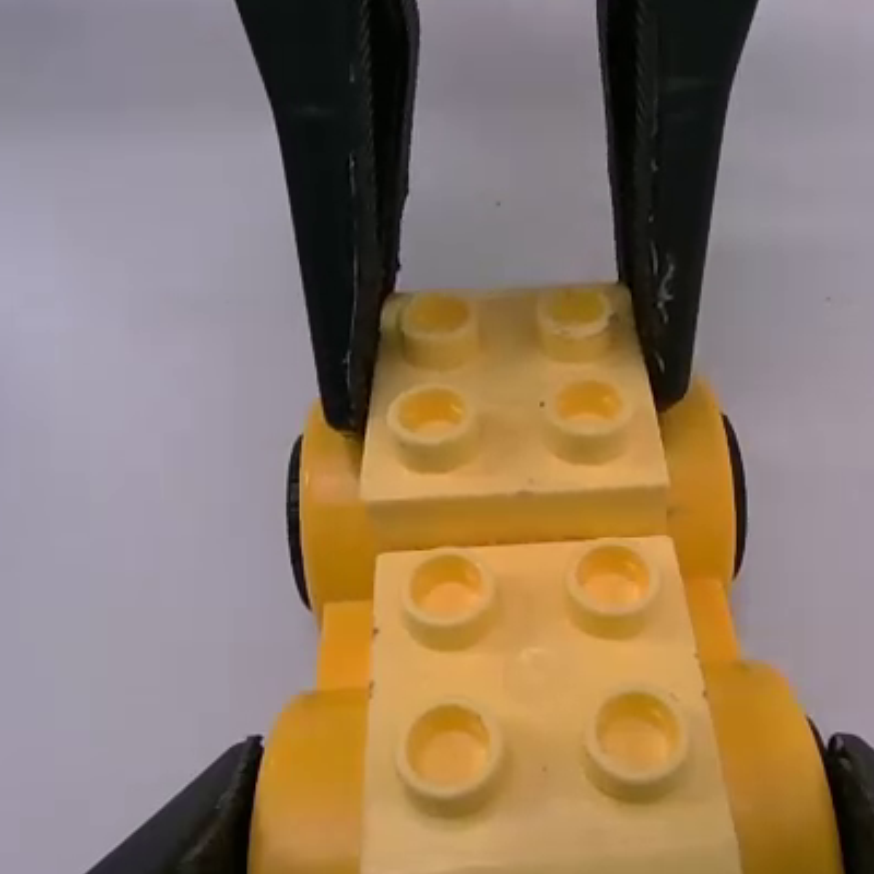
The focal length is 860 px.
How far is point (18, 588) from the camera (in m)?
0.134
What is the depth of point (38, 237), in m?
0.198
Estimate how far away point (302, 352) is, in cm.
16.9
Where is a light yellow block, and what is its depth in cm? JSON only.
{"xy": [551, 844], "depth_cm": 7.5}
